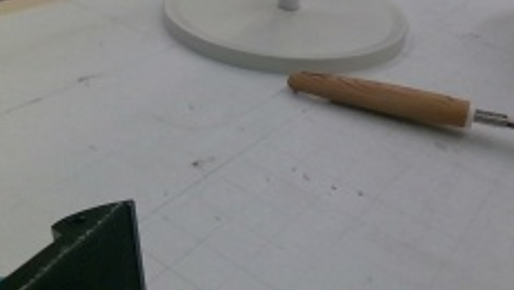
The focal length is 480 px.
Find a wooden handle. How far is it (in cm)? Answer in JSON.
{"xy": [428, 108], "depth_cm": 31.2}
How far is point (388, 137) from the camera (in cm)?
31.1
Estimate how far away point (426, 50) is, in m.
0.429
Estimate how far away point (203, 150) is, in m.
0.275
